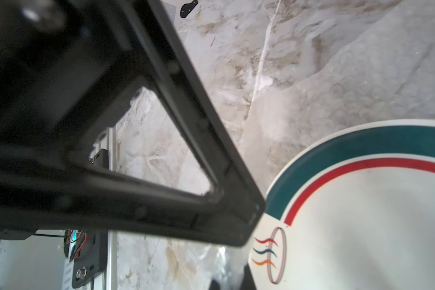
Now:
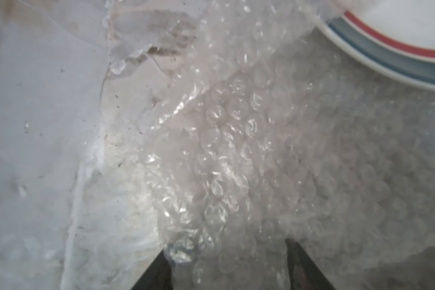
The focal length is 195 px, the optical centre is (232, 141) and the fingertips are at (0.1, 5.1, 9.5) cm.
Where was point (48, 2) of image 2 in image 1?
[191, 273]
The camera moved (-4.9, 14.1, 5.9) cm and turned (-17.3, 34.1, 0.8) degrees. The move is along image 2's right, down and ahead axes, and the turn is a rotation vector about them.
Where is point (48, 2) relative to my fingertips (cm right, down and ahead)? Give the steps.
Same point in image 1: (191, 273)
Lens distortion: small, but non-square pixels can throw off triangulation
Depth by eye ≈ 10.9 cm
Right of the camera ≈ -10.3 cm
Down from the camera ≈ -7.3 cm
Offset = (right, down, depth) - fingertips = (-10.3, -7.3, 10.9) - (0.1, 5.1, 9.5) = (-10.4, -12.4, 1.4) cm
Between the fingers? no
